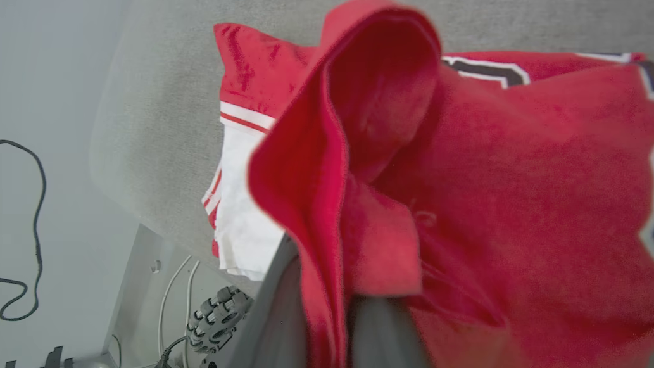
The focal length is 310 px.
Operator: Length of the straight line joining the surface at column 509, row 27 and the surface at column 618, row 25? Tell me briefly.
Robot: Somewhere around 1.7 inches.
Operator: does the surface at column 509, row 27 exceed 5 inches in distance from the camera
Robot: Yes.
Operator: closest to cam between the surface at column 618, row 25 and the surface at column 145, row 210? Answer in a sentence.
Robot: The surface at column 618, row 25 is closest.
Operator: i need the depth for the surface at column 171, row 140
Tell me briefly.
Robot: Approximately 12.2 inches.
